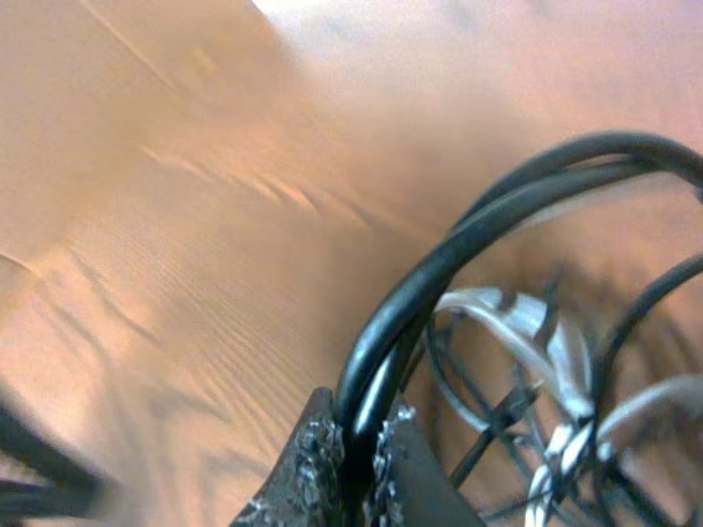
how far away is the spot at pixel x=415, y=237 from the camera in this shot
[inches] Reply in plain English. Relative to the camera, the spot at pixel x=415, y=237 sits at a depth of 13.5in.
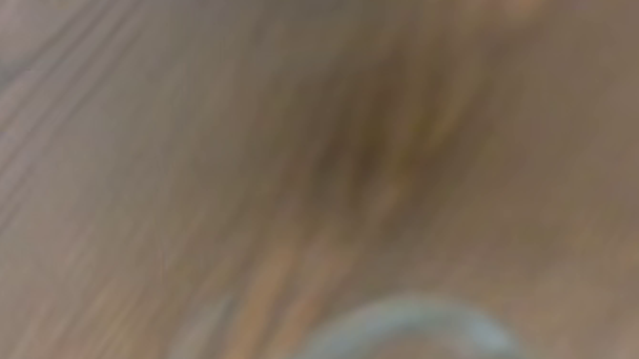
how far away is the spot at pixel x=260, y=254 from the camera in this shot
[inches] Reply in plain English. Relative to the camera, the spot at pixel x=260, y=254 sits at a depth of 12.3in.
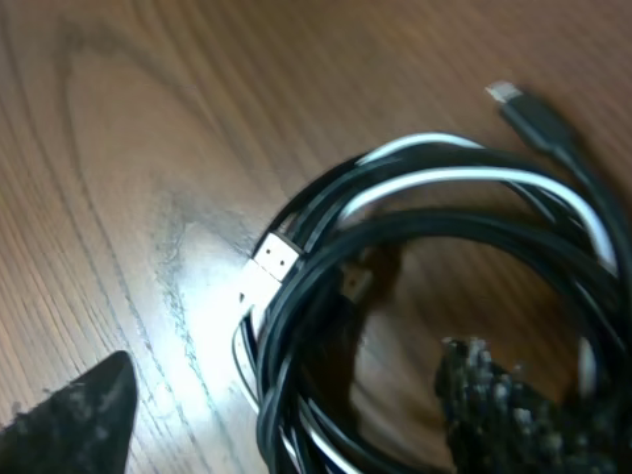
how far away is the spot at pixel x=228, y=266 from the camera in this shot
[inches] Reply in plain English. Relative to the camera, the spot at pixel x=228, y=266 sits at a depth of 7.0in.
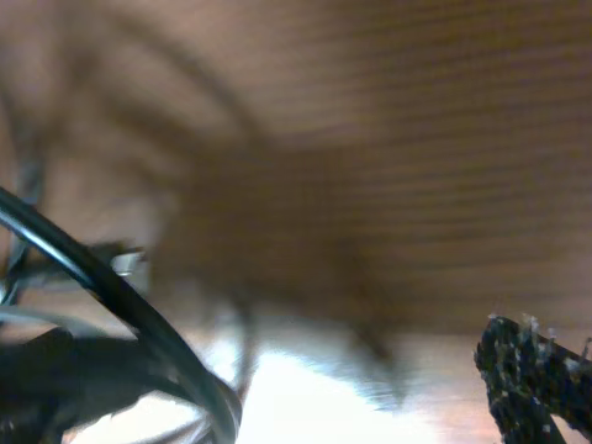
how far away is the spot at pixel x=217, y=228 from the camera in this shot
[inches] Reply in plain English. Relative to the camera, the spot at pixel x=217, y=228 sits at a depth of 4.8in.
